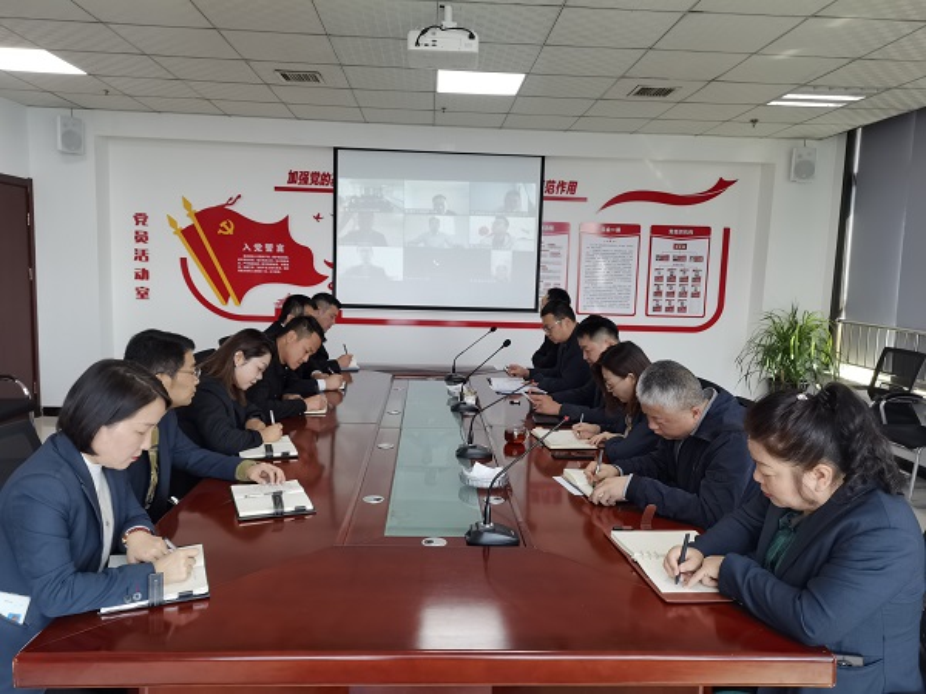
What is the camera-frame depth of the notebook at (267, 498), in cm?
209.8
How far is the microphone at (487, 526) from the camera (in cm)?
190.2
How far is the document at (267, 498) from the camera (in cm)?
209.8
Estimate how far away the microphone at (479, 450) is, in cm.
267.9
